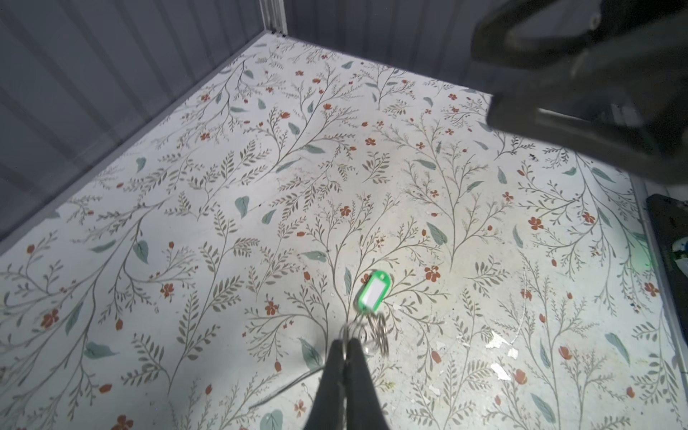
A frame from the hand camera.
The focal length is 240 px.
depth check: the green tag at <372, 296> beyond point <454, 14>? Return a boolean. False
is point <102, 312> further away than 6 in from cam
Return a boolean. True
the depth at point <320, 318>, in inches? 9.8 in.
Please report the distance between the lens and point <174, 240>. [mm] 285 mm.
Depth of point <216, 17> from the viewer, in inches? 18.1 in.
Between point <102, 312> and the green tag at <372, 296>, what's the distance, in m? 0.275 m.
